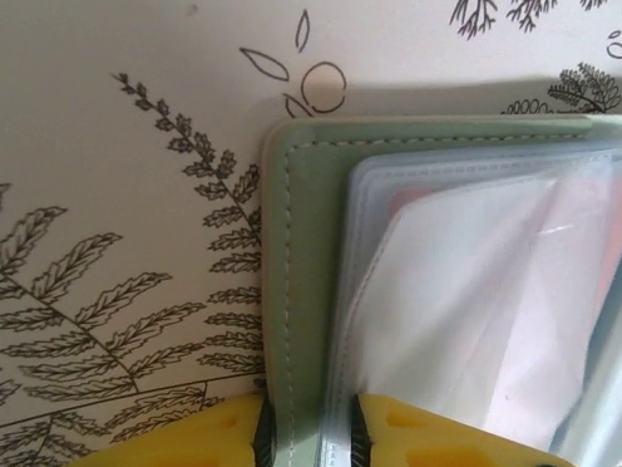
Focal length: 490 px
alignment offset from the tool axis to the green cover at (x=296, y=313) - left by 0.3 cm; up by 2.3 cm
